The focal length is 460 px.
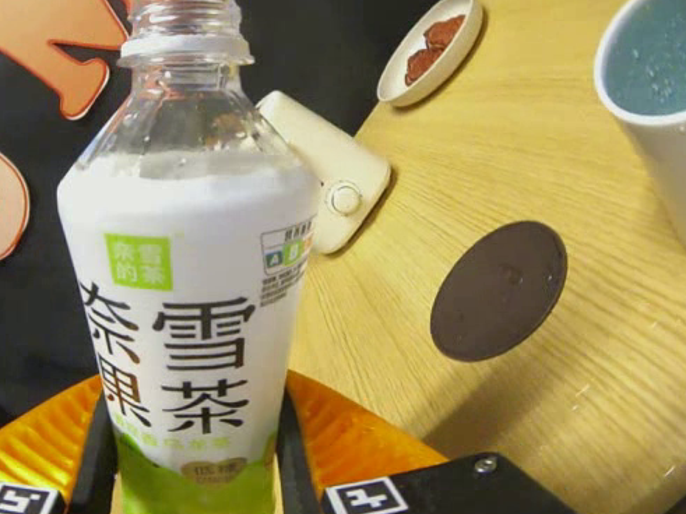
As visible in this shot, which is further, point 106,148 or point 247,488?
point 247,488

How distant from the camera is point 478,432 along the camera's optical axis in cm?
17.6

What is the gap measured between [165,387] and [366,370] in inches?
7.81

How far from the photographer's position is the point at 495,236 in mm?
254

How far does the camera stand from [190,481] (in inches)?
4.15

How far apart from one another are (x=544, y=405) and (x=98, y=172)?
0.578 ft

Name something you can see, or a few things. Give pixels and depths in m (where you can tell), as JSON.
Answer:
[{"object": "wooden table", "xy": [630, 388]}, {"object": "dark round coaster", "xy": [499, 292], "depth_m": 0.225}]

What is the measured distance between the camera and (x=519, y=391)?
17.5cm

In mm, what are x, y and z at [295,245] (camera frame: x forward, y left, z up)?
(89, 9, 3)

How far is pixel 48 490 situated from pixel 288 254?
2.86 inches

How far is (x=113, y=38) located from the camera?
0.546 m

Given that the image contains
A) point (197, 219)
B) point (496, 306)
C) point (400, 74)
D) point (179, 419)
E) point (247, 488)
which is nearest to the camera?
point (197, 219)

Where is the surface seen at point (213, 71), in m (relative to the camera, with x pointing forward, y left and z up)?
(0.082, 0.025, 0.042)

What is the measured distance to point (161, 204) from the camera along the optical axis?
0.231 feet

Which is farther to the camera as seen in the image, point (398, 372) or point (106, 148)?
point (398, 372)

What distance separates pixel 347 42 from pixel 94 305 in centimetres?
66.6

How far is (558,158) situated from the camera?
24.9 centimetres

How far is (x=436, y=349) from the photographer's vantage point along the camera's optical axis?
0.780 feet
